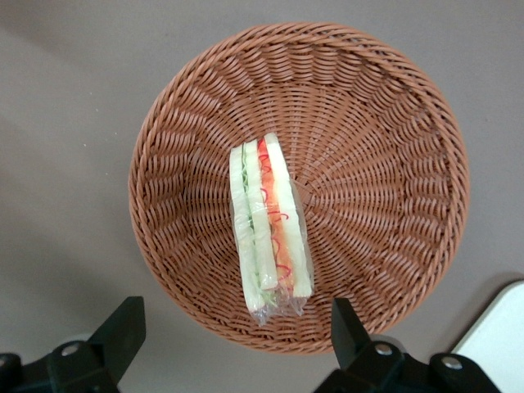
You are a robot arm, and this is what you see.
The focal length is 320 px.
[request] For a two-finger grasp, how wide is the basket?
[reply] 11.4 inches
[request] Give the depth of the sandwich relative to the camera.
[reply] 9.3 inches
[request] Say the depth of the basket.
[reply] 12.0 inches
